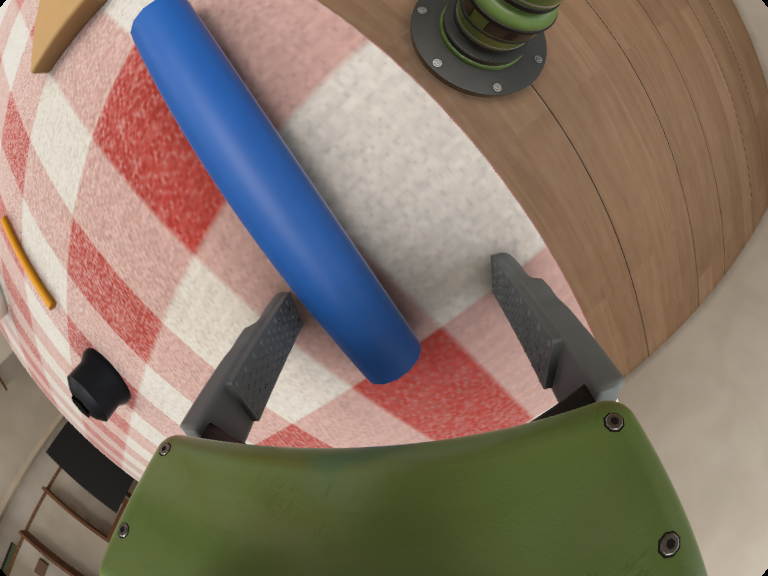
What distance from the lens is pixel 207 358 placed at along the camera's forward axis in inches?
7.07

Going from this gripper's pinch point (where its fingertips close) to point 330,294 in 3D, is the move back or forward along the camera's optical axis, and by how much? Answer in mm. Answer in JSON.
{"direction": "back", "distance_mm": 36}

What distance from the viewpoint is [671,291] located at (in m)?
0.938

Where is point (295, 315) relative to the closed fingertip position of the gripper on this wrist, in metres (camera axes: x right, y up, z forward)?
(-0.051, -0.013, 0.004)

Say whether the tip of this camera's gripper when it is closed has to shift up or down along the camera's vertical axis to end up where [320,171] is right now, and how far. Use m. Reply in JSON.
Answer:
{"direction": "up", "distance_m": 0.055}

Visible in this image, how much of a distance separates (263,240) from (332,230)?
27 millimetres

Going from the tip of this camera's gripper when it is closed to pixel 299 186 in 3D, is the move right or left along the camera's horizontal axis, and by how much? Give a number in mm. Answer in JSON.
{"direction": "left", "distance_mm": 35}

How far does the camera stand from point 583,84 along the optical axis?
618 millimetres

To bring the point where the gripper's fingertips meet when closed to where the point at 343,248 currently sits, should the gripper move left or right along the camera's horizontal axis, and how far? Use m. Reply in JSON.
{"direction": "left", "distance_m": 0.019}

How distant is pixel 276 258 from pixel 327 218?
0.083 ft

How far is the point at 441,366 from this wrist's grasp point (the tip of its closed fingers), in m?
0.061

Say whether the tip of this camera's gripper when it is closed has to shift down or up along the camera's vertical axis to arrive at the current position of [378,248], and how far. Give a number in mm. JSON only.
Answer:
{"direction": "up", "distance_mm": 21}

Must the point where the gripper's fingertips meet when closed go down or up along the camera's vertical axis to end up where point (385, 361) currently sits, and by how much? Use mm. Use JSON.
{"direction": "down", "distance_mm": 31}

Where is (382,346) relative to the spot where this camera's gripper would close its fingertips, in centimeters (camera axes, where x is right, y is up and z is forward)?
(-0.4, -2.3, -2.3)

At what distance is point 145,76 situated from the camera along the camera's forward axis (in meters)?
0.090

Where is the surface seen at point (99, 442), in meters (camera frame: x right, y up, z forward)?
(-0.710, -0.386, 0.382)

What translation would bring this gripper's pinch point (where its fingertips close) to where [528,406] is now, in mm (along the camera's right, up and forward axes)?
(107, -89, 41)

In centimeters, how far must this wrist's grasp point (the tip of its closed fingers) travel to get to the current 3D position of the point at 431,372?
6.3

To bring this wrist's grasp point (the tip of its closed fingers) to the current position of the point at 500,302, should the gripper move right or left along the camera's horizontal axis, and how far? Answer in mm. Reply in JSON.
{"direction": "right", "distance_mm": 52}

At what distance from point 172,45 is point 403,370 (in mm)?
180
